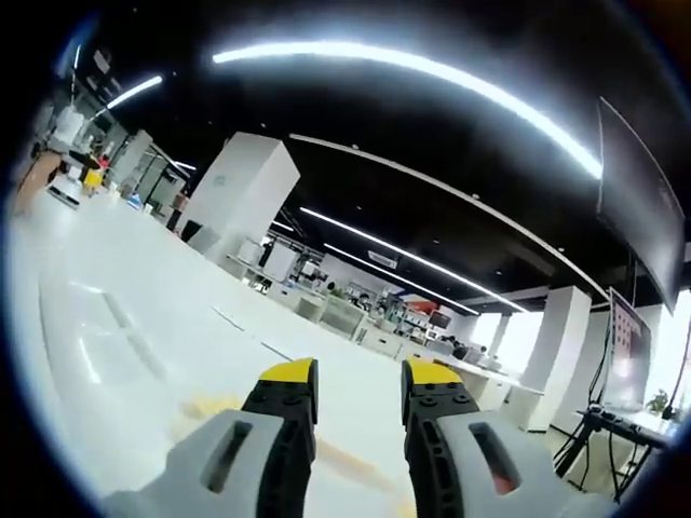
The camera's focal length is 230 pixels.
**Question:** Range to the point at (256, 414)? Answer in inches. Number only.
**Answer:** 2

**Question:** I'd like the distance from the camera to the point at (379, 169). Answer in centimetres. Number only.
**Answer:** 297

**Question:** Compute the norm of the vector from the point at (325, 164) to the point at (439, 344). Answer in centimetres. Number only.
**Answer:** 364

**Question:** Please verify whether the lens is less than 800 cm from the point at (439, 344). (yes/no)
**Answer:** Yes.

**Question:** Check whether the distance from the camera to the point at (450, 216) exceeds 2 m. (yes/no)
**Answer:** Yes.

